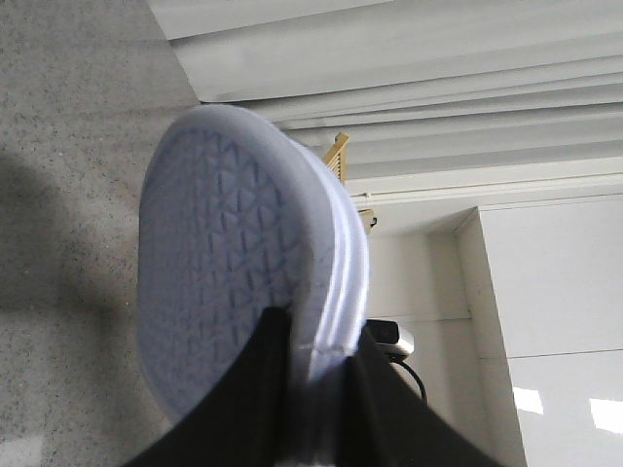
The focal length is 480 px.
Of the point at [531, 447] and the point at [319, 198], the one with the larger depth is the point at [531, 447].
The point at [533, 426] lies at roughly 1.399 m from the camera.
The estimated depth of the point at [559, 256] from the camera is 1.502 m.
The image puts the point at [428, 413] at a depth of 0.076 m.
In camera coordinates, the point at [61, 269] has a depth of 0.405 m.
